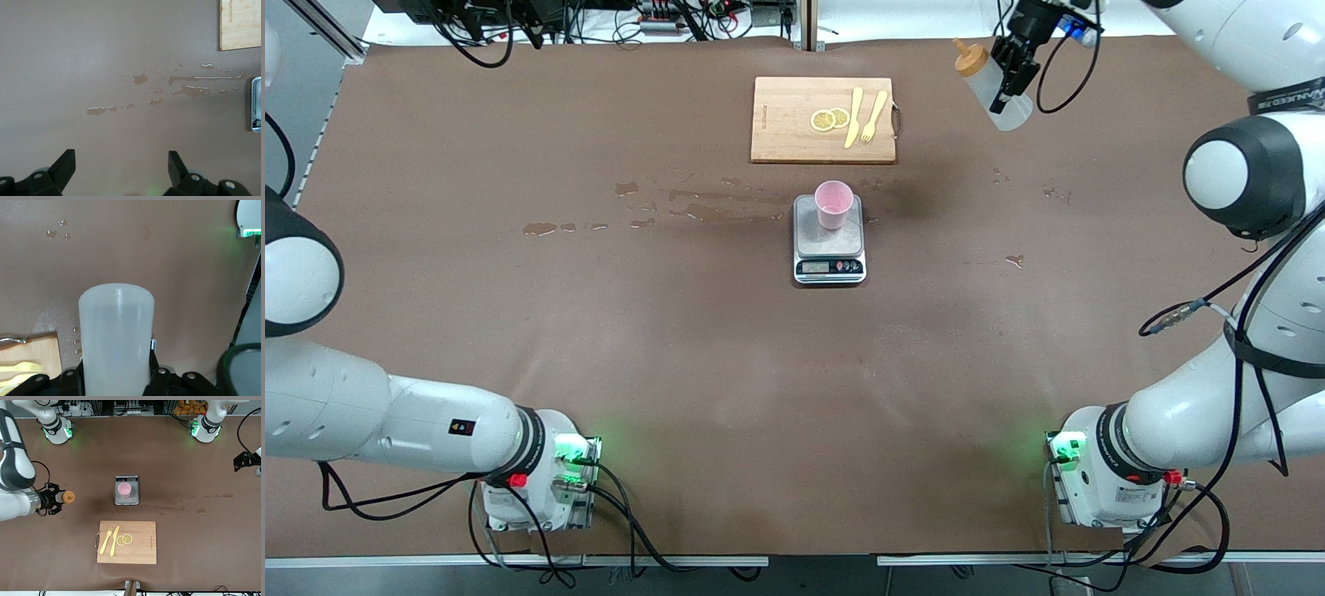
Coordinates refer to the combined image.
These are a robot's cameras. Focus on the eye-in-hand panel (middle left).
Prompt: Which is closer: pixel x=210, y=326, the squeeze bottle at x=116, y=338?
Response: The squeeze bottle at x=116, y=338.

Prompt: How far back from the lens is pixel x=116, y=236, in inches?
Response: 14.7 inches.

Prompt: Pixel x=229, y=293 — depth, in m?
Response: 0.675 metres.

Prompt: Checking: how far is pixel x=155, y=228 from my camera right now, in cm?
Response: 41.1 centimetres.

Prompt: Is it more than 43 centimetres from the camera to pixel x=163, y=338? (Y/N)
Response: Y.

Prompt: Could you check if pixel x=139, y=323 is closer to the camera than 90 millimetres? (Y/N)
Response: N.

